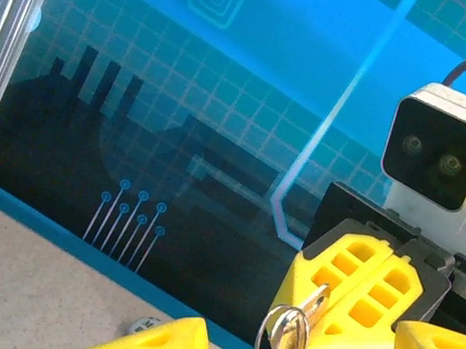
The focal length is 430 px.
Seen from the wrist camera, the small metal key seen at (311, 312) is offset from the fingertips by 0.004 m right.
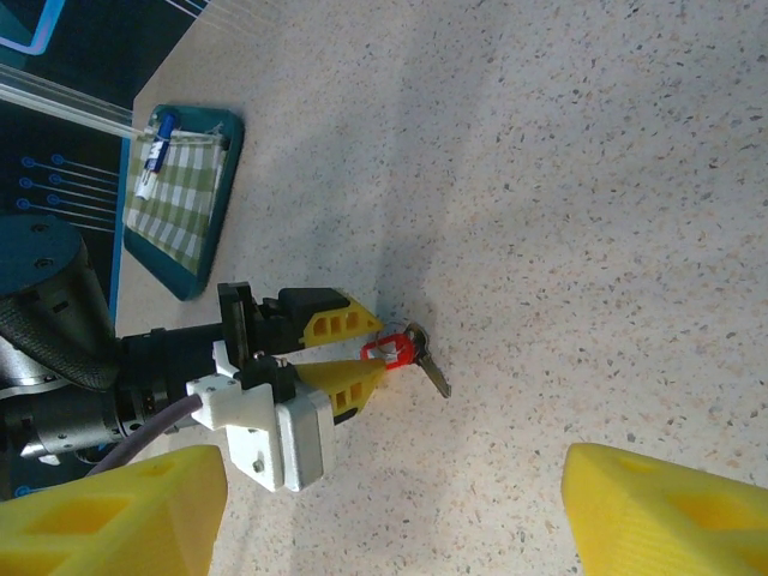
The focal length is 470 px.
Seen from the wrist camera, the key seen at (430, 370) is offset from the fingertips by 0.025 m right.
